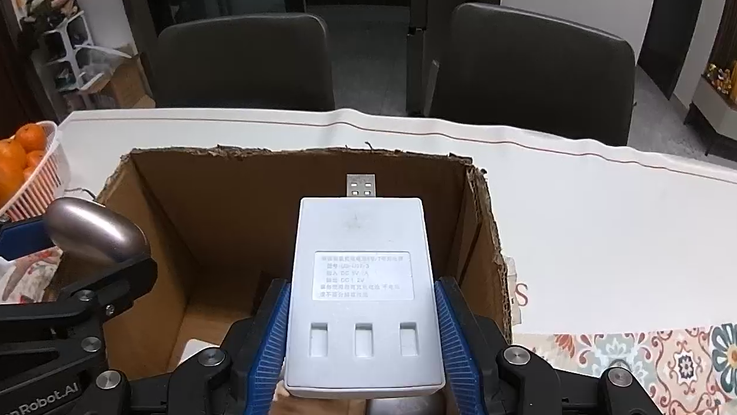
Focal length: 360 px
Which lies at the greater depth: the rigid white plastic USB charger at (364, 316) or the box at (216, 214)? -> box
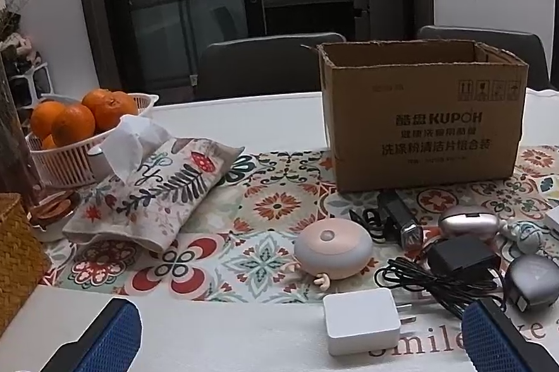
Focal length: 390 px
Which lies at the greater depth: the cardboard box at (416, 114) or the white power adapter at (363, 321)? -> cardboard box
